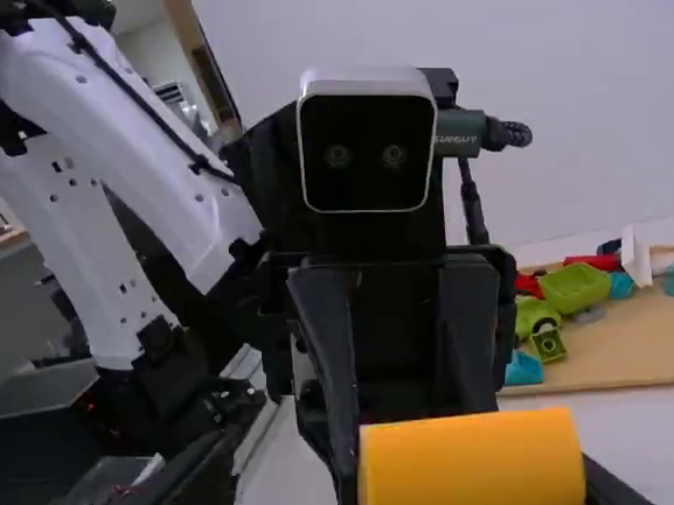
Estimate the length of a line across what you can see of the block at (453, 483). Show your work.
Real size ≈ 3.3 cm
Edge pixels: (362, 483), (584, 483)
Apparent size = 584 − 362 = 222 px
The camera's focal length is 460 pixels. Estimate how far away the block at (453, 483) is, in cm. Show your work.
Depth = focal length × real size ÷ apparent size = 460 × 3.3 ÷ 222 = 6.8 cm
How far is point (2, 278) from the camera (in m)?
2.268
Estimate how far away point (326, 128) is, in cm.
14.6
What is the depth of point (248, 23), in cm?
71.3
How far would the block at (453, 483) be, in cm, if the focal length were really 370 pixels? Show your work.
Depth = focal length × real size ÷ apparent size = 370 × 3.3 ÷ 222 = 5.5 cm
